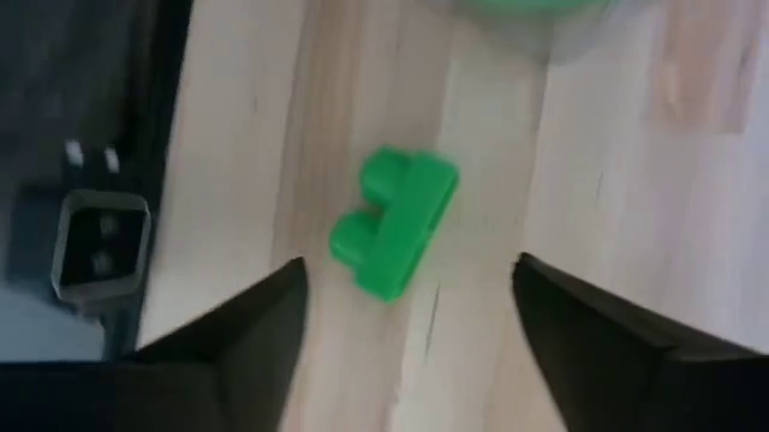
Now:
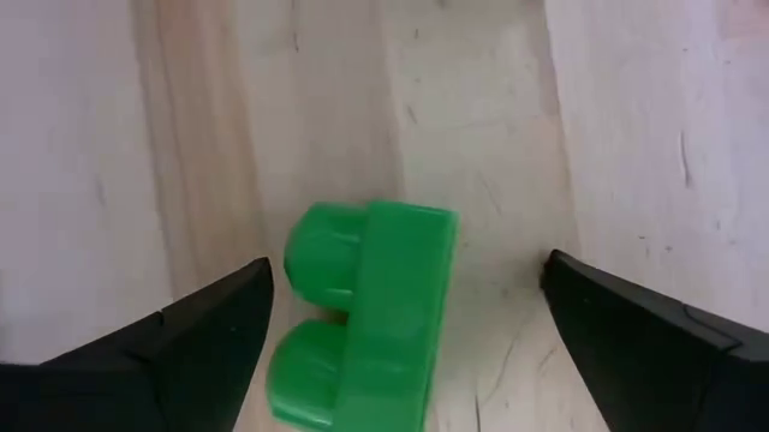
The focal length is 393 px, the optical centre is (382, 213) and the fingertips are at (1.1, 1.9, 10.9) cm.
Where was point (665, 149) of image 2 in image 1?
[591, 177]
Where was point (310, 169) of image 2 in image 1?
[384, 125]
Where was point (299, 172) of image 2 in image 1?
[377, 123]
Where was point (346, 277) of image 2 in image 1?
[391, 187]
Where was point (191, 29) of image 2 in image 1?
[338, 25]
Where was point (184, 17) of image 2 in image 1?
[336, 17]
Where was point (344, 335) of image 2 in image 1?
[382, 220]
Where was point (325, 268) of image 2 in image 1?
[383, 178]
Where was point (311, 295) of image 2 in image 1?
[371, 192]
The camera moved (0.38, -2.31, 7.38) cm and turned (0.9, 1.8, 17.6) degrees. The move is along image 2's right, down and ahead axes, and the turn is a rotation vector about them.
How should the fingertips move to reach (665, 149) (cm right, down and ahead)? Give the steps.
Same point in image 1: (591, 177)
Lens distortion: small
With the camera's turn undone = (591, 177) rotated by (-0.9, -1.8, -17.6) degrees = (556, 125)
Shift in x = 556 - 665 = -109 px
Pixels from centre = 556 - 382 = 174 px
Depth = (focal length * move right - pixels from centre * move ahead) / shift = (393 * 0.38 - 174 * 7.38) / (-109) = (149.34 - 1284.12) / (-109) = -1134.78 / (-109) = 10.4 cm
Right of the camera = (x - centre x) * depth / focal length = (665 - 382) * 10.4 / 393 = 7.5 cm
Down from the camera = (y - centre y) * depth / focal length = (149 - 213) * 10.4 / 393 = -1.7 cm
From the fingertips = (right, down, depth) - fingertips = (7.5, -1.7, 10.4) - (1.1, 1.9, 10.9) = (6.4, -3.6, -0.5) cm
Would closing now pinch that exact spot? no
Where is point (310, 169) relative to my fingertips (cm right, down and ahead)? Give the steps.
Same point in image 1: (384, 125)
Lens distortion: small
With the camera's turn undone = (384, 125) rotated by (-0.9, -1.8, -17.6) degrees = (346, 137)
Shift in x = 346 - 310 = 36 px
Pixels from centre = 346 - 382 = -36 px
Depth = (focal length * move right - pixels from centre * move ahead) / shift = (393 * 0.38 - (-36) * 7.38) / 36 = (149.34 - (-265.68)) / 36 = 415.02 / 36 = 11.5 cm
Right of the camera = (x - centre x) * depth / focal length = (310 - 382) * 11.5 / 393 = -2.1 cm
Down from the camera = (y - centre y) * depth / focal length = (169 - 213) * 11.5 / 393 = -1.3 cm
From the fingertips = (right, down, depth) - fingertips = (-2.1, -1.3, 11.5) - (1.1, 1.9, 10.9) = (-3.2, -3.2, 0.6) cm
Would closing now pinch that exact spot? no
